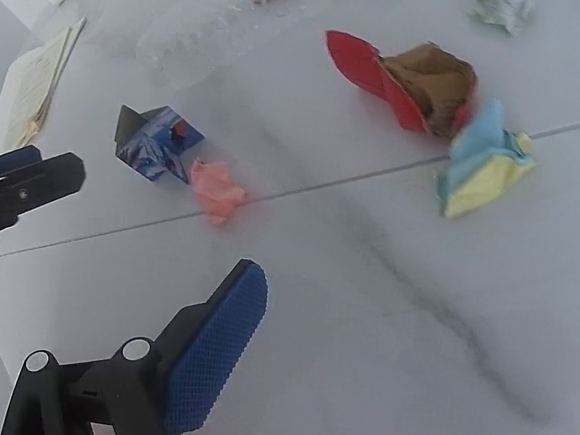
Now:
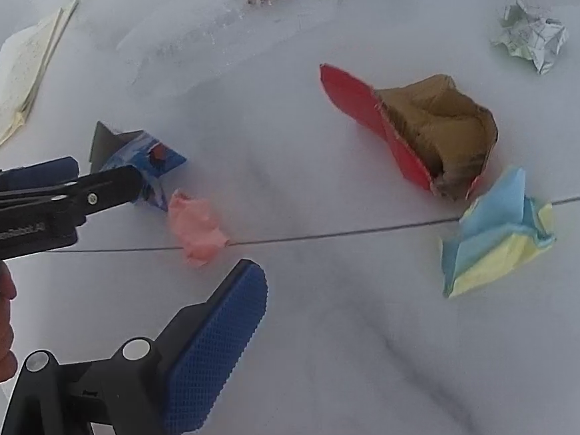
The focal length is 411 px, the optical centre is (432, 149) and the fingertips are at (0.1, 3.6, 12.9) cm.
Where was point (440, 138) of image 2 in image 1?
[429, 85]
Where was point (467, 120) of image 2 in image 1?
[451, 74]
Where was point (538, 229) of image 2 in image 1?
[517, 151]
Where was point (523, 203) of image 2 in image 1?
[502, 132]
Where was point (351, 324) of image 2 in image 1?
[360, 256]
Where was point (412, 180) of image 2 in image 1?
[408, 128]
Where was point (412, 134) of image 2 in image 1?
[405, 83]
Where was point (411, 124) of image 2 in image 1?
[404, 77]
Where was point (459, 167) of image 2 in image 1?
[446, 107]
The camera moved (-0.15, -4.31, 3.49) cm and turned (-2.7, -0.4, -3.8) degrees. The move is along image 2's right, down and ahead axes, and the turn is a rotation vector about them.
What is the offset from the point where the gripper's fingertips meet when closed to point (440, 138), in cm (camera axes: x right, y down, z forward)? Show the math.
In image 1: (429, 85)
Lens distortion: small
Without the rotation = (429, 85) rotated by (2.7, 0.4, 3.8) degrees = (437, 65)
Disparity in y = 65 − 138 = -73 px
Pixels from centre = 65 − 149 = -84 px
Depth = (focal length × move down − pixels from centre × move ahead) ÷ disparity = (411 × (-4.31) − (-84) × 3.49) ÷ (-73) = (-1771.41 − (-293.16)) ÷ (-73) = -1478.25 ÷ (-73) = 20.2 cm
Right of the camera = (x − centre x) × depth ÷ focal length = (440 − 432) × 20.2 ÷ 411 = 0.4 cm
Down from the camera = (y − centre y) × depth ÷ focal length = (138 − 149) × 20.2 ÷ 411 = -0.5 cm
Offset = (right, down, depth) − fingertips = (0.4, -0.5, 20.2) − (0.1, 3.6, 12.9) = (0.3, -4.1, 7.3) cm
Would the fingertips close on that exact spot? no
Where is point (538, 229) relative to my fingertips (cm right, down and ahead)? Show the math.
In image 1: (517, 151)
Lens distortion: small
Without the rotation = (517, 151) rotated by (2.7, 0.4, 3.8) degrees = (520, 137)
Disparity in y = 137 − 229 = -92 px
Pixels from centre = 137 − 149 = -12 px
Depth = (focal length × move down − pixels from centre × move ahead) ÷ disparity = (411 × (-4.31) − (-12) × 3.49) ÷ (-92) = (-1771.41 − (-41.88)) ÷ (-92) = -1729.53 ÷ (-92) = 18.8 cm
Right of the camera ≈ 5.0 cm
Down from the camera ≈ 3.8 cm
Offset = (right, down, depth) − fingertips = (5.0, 3.8, 18.8) − (0.1, 3.6, 12.9) = (4.9, 0.2, 5.9) cm
Would the fingertips close on that exact spot? no
